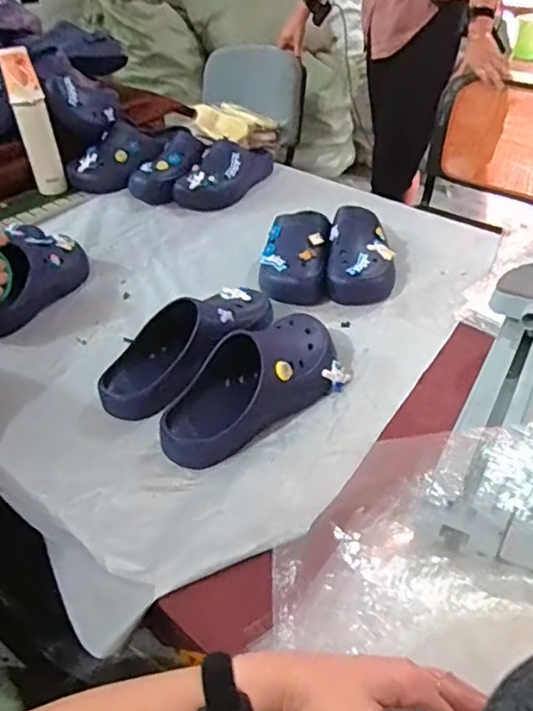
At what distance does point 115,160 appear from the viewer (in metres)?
1.433

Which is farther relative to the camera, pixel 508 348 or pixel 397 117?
pixel 397 117

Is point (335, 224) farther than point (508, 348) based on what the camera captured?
Yes

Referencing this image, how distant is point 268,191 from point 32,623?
3.373 ft

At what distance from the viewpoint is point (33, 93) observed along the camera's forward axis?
4.236 ft

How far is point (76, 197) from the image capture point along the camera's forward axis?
1394mm

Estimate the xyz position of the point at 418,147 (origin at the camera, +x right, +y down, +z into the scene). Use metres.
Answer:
(0.560, -0.753, 2.191)

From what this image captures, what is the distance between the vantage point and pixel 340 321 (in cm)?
95.4

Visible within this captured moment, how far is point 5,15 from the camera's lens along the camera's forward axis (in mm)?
1545

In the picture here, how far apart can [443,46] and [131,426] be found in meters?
1.775

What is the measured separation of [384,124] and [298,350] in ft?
5.451

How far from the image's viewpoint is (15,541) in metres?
0.961

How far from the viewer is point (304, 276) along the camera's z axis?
987mm

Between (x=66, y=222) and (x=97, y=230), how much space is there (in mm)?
80

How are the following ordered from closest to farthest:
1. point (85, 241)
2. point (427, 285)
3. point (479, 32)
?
point (427, 285) < point (85, 241) < point (479, 32)

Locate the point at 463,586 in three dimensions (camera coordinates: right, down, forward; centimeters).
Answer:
(18.0, 21.0, 50.8)

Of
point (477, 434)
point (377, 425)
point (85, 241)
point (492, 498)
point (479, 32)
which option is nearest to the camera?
point (492, 498)

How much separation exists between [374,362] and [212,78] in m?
1.880

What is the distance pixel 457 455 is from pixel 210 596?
11.53 inches

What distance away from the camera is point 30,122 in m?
1.323

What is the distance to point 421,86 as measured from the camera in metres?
2.068

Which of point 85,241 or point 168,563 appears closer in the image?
point 168,563

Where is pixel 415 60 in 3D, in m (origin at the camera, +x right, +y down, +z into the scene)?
(0.496, -0.967, 2.013)
